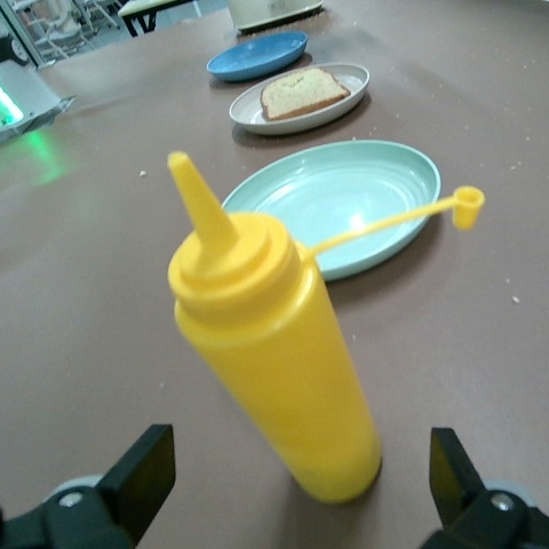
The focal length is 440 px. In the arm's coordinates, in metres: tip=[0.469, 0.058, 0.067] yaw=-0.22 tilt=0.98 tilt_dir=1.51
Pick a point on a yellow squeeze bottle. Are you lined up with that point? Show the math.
Yellow squeeze bottle: pixel (270, 343)
Where the gripper would land, going straight down: (306, 437)
Gap right in the picture ≈ 0.005 m (measured in the arm's xy plane; from this camera angle, the point appears left of the landing spot)
Gap up in the picture ≈ 0.000 m
Picture right, in the arm's axes = (cos(yaw), sin(yaw)) = (cos(-0.22), sin(-0.22)) = (0.976, -0.218)
Picture up, in the arm's axes = (-sin(yaw), cos(yaw)) = (0.218, 0.976)
Move = gap right * picture right + gap up * picture up = 0.005 * (0.976, -0.218) + 0.000 * (0.218, 0.976) = (0.005, -0.001) m
New position = tip + move = (0.469, 0.058) + (0.005, -0.001) = (0.474, 0.057) m
Length of the move = sqrt(0.005^2 + (-0.001)^2) = 0.005 m
Lined up (within 0.02 m)? 0.005 < 0.02, so yes
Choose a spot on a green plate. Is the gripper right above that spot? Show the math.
Green plate: pixel (333, 200)
Where the gripper would land, going straight down: (306, 437)
Gap right in the picture ≈ -0.003 m
Gap up in the picture ≈ 0.272 m
Picture right, in the arm's axes = (cos(yaw), sin(yaw)) = (cos(-0.22), sin(-0.22)) = (0.976, -0.218)
Picture up, in the arm's axes = (-sin(yaw), cos(yaw)) = (0.218, 0.976)
Move = gap right * picture right + gap up * picture up = -0.003 * (0.976, -0.218) + 0.272 * (0.218, 0.976) = (0.056, 0.266) m
New position = tip + move = (0.469, 0.058) + (0.056, 0.266) = (0.525, 0.324) m
Length of the move = sqrt(0.056^2 + 0.266^2) = 0.272 m
Lined up (within 0.02 m)? 0.272 >= 0.02, so no
